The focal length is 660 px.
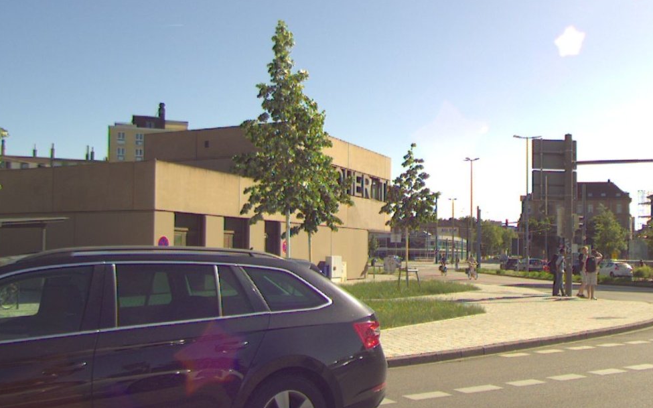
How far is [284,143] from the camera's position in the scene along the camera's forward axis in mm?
13662

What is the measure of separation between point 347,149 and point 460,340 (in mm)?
28127

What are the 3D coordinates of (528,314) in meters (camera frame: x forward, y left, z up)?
(14.71, -4.60, -2.42)

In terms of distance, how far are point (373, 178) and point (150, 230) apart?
67.4 ft

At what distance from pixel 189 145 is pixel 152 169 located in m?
10.9

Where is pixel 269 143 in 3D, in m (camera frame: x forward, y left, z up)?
(13.20, 1.11, 1.14)

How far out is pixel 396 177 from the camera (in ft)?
87.3

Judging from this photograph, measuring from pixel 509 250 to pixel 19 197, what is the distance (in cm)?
4556

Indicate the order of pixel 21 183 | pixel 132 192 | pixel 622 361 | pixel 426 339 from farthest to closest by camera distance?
1. pixel 21 183
2. pixel 132 192
3. pixel 426 339
4. pixel 622 361

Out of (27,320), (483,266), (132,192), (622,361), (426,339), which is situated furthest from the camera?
(483,266)

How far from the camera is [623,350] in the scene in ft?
31.1

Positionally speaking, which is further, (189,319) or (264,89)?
(264,89)

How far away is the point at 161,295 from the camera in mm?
4198

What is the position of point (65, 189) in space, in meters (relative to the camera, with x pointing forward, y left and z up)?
(25.46, 9.75, 0.49)

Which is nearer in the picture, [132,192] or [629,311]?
[629,311]

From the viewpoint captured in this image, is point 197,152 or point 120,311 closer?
point 120,311

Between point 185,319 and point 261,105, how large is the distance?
385 inches

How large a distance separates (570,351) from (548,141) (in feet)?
59.8

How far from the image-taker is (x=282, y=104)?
13635 millimetres

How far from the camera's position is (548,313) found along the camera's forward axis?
14.9 meters

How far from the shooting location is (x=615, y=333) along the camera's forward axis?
11545mm

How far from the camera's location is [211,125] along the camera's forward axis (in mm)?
33884

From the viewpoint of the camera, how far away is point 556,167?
2616 cm
